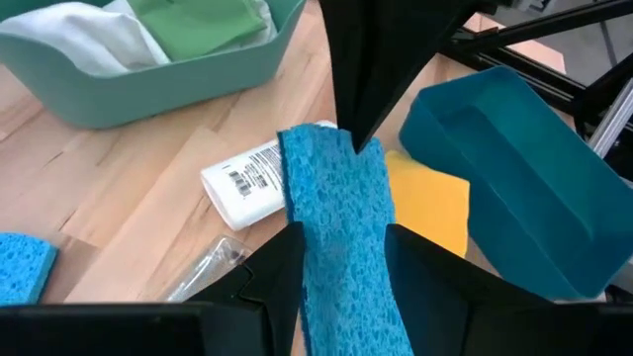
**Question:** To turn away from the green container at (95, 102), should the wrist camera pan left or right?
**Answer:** Right

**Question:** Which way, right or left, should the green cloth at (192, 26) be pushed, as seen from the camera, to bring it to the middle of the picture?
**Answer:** Right

